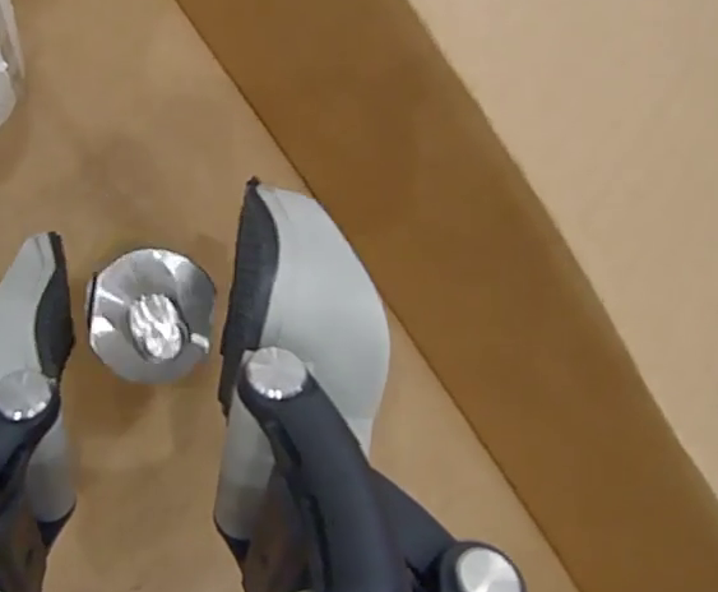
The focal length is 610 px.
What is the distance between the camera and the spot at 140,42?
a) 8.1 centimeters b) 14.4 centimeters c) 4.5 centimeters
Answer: b
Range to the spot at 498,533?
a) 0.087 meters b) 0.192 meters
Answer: b
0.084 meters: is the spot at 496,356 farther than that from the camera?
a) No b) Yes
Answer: b
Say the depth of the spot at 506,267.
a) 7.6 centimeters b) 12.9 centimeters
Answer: b
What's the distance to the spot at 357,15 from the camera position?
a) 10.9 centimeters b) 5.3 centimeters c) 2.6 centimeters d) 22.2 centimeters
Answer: a
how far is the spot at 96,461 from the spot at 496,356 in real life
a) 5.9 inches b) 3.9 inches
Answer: b
